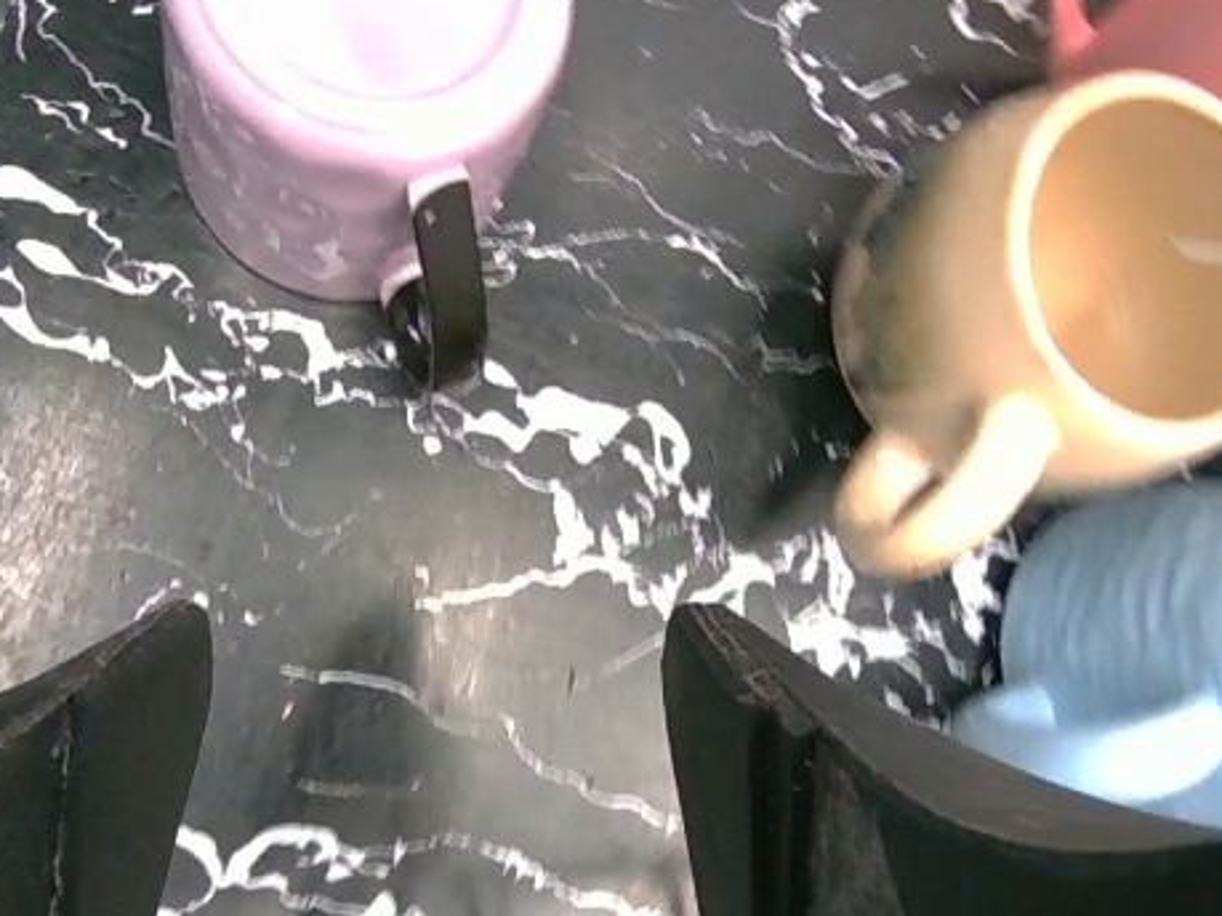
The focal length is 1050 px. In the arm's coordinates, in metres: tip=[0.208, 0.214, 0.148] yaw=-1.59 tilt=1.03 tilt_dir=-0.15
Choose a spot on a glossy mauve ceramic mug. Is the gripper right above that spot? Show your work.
Glossy mauve ceramic mug: pixel (366, 11)
Spot straight below the gripper: (342, 631)
Offset right in the image ≈ -0.007 m, ignoring height (the point only appears right of the landing spot because of the viewpoint)
Offset up in the image ≈ 0.120 m
Image right, in the arm's axes = (cos(yaw), sin(yaw)) = (cos(-1.59), sin(-1.59)) = (-0.019, -1.000)
Image up, in the arm's axes = (-sin(yaw), cos(yaw)) = (1.000, -0.019)
Move = offset right × image right + offset up × image up = -0.007 × (-0.019, -1.000) + 0.120 × (1.000, -0.019) = (0.120, 0.005) m
New position = tip + move = (0.208, 0.214) + (0.120, 0.005) = (0.328, 0.219) m
Length of the move = √(0.120² + 0.005²) = 0.120 m
Lined up (within 0.02 m)? 0.120 ≥ 0.02, so no
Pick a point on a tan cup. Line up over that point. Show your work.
Tan cup: pixel (1074, 299)
Spot straight below the gripper: (342, 631)
Offset right in the image ≈ 0.202 m
Offset up in the image ≈ 0.094 m
Image right, in the arm's axes = (cos(yaw), sin(yaw)) = (cos(-1.59), sin(-1.59)) = (-0.019, -1.000)
Image up, in the arm's axes = (-sin(yaw), cos(yaw)) = (1.000, -0.019)
Move = offset right × image right + offset up × image up = 0.202 × (-0.019, -1.000) + 0.094 × (1.000, -0.019) = (0.090, -0.204) m
New position = tip + move = (0.208, 0.214) + (0.090, -0.204) = (0.298, 0.010) m
Length of the move = √(0.090² + (-0.204)²) = 0.223 m
Lined up before the move (within 0.02 m)? 0.223 ≥ 0.02, so no
